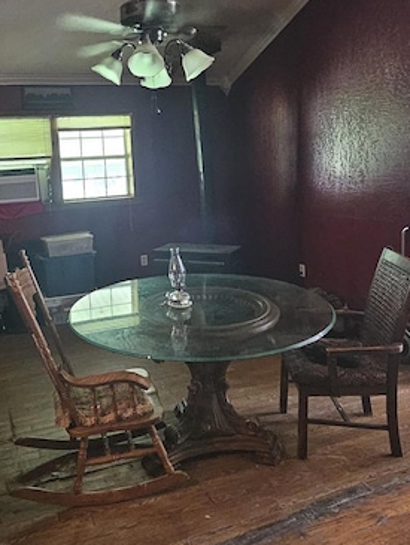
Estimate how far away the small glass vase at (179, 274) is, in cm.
294.7
